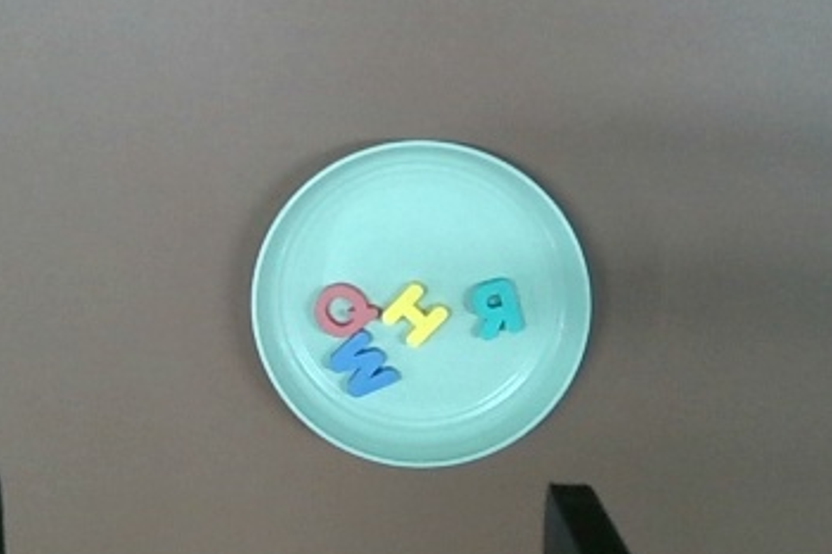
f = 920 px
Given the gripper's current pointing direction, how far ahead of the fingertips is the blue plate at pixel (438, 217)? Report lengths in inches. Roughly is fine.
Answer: 16
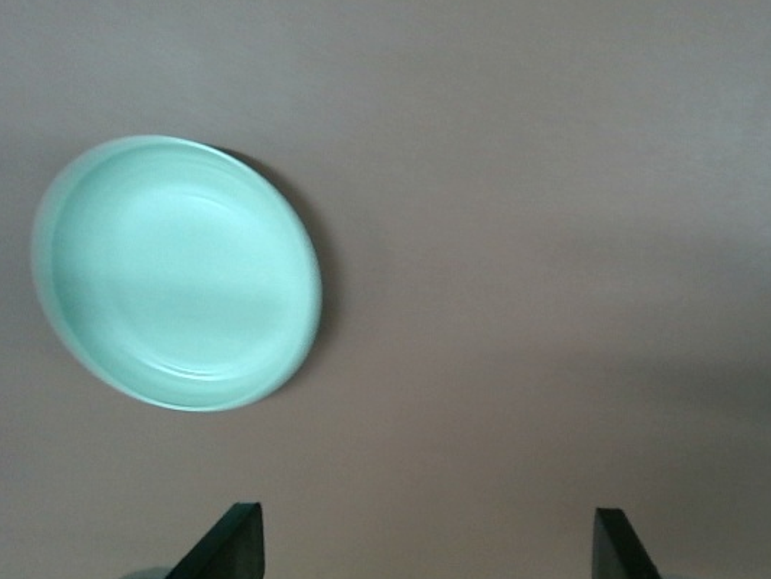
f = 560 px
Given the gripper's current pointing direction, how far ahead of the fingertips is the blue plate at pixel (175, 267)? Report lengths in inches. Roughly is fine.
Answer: 10
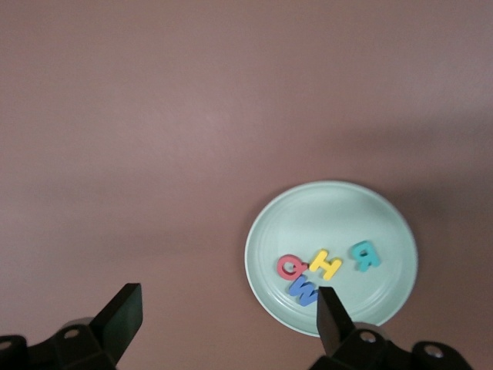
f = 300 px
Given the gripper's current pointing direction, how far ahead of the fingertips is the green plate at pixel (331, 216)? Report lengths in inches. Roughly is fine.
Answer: 8
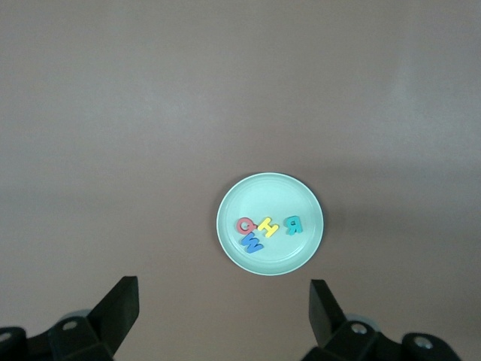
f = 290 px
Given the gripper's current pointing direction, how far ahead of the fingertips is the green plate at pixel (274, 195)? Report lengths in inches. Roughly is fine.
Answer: 16
